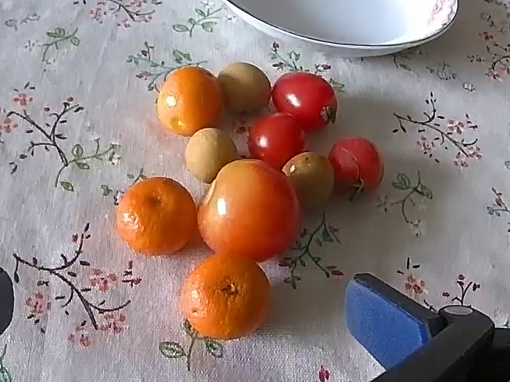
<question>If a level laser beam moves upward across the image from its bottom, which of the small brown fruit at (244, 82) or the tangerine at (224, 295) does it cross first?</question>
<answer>the tangerine</answer>
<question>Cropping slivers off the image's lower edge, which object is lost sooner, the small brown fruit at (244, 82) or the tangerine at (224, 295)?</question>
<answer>the tangerine</answer>
